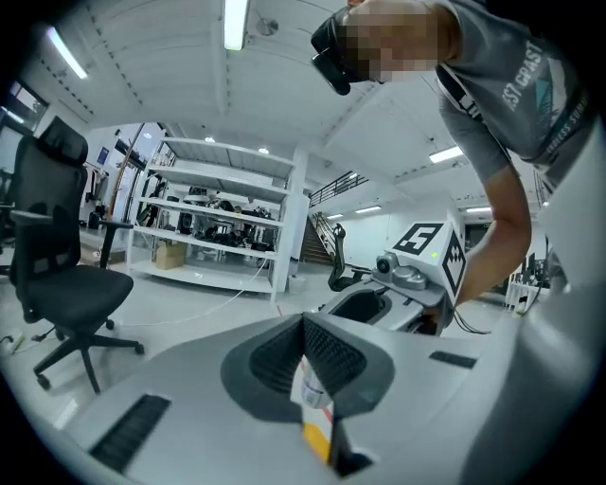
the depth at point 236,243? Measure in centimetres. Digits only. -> 192
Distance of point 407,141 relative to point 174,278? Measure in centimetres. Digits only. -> 436
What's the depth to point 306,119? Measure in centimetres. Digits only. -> 213
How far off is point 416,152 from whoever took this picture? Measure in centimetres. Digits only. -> 220
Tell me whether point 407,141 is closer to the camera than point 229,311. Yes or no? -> No.
